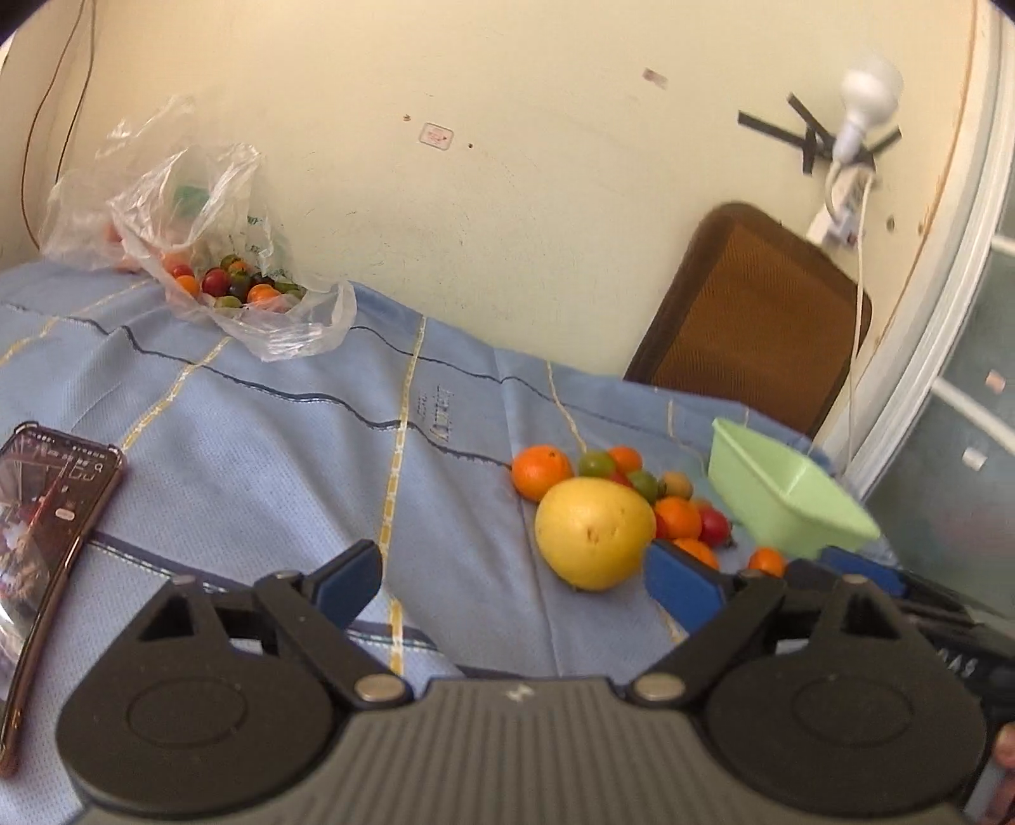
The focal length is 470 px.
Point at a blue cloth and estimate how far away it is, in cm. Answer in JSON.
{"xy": [259, 468], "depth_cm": 20.9}
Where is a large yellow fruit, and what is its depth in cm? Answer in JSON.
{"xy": [594, 525], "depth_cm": 21.4}
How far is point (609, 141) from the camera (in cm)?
45.1
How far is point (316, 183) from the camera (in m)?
0.433
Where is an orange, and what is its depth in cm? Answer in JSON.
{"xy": [537, 468], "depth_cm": 28.4}
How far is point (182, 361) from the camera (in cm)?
25.6
